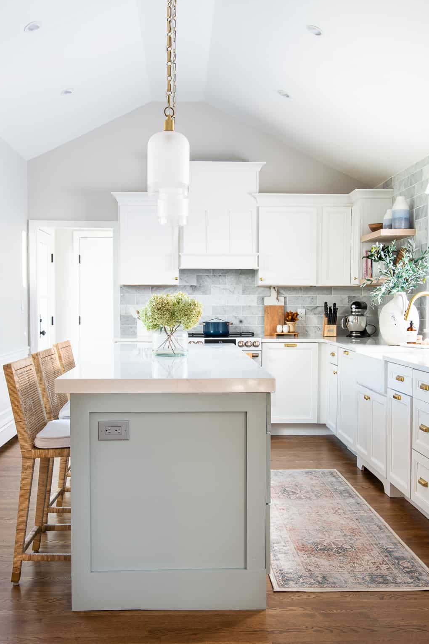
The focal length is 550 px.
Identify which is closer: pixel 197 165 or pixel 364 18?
pixel 364 18

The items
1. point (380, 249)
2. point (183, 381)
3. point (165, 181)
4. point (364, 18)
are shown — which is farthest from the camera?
point (380, 249)

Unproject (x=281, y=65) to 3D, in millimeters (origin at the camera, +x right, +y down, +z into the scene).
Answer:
(527, -2002, 4344)

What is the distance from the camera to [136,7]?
4007 mm

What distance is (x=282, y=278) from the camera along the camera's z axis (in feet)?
18.4

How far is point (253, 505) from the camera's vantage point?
2.22 m

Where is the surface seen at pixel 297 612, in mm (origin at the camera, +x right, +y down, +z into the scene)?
(340, 1187, 2197)

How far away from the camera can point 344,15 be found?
3.32 m

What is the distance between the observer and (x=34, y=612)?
2217 millimetres

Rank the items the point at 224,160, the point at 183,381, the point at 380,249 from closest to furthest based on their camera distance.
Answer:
1. the point at 183,381
2. the point at 380,249
3. the point at 224,160

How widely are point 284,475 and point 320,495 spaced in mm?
474

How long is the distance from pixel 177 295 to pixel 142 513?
4.14 ft

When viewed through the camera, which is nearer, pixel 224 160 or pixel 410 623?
pixel 410 623

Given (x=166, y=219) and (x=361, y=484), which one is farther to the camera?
(x=361, y=484)

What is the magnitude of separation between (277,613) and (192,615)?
0.35 m

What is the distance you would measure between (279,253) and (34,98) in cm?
261

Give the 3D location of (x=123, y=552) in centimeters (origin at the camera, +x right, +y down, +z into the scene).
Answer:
(-37, 94, 222)

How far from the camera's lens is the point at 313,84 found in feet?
14.3

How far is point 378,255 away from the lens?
508 centimetres

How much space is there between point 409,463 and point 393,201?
3.02 m

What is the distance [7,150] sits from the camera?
206 inches

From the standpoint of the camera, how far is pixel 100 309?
25.5 ft

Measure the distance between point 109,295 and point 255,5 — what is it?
4749 millimetres
